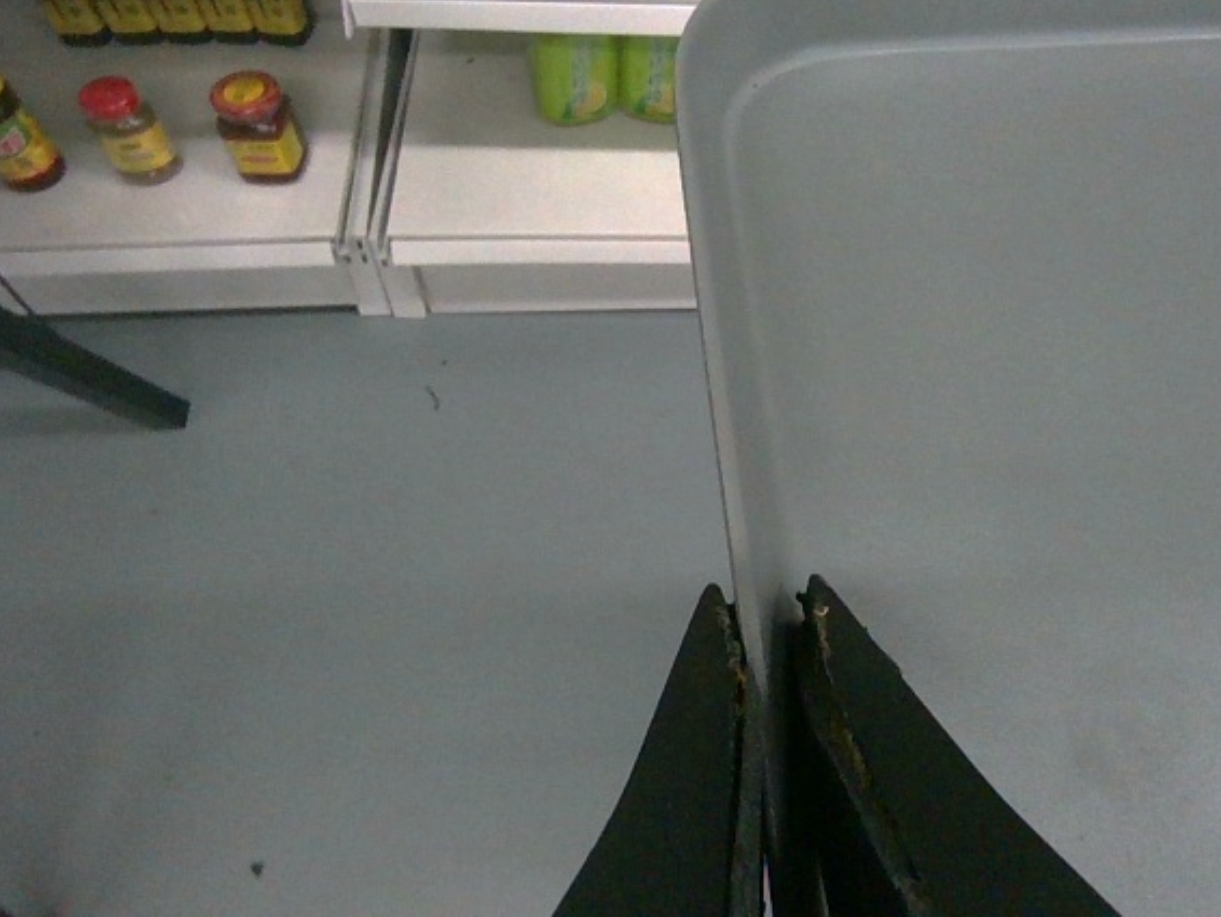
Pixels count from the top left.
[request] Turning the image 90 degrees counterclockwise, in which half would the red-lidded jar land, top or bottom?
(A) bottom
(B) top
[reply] (A)
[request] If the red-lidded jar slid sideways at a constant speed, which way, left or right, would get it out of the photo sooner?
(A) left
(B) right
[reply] (A)
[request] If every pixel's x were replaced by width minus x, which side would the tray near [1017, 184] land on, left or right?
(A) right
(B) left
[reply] (B)
